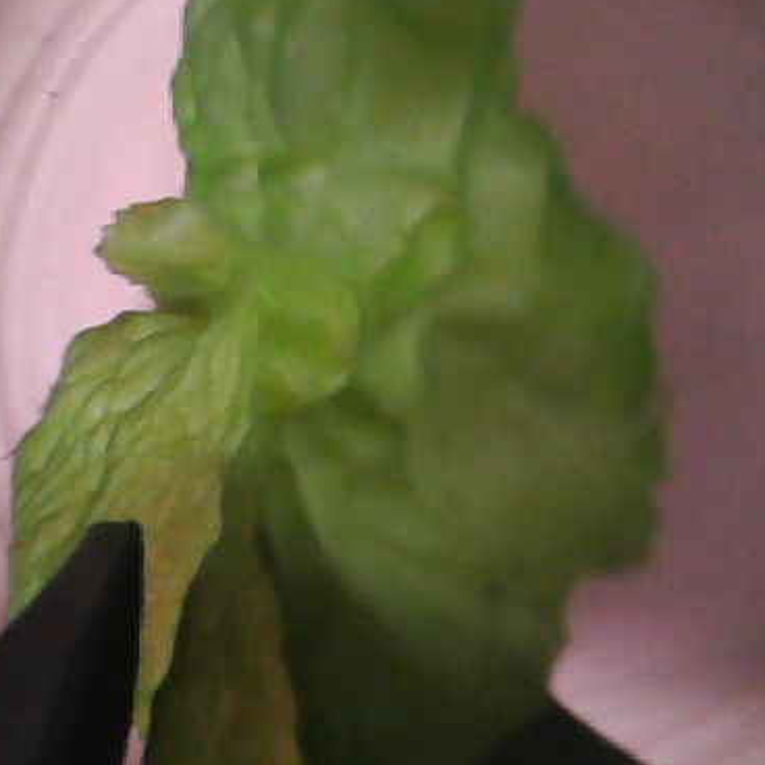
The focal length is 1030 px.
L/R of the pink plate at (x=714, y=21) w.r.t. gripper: Right
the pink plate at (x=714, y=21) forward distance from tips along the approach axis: 65mm
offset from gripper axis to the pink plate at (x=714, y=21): 74mm to the right and 60mm up
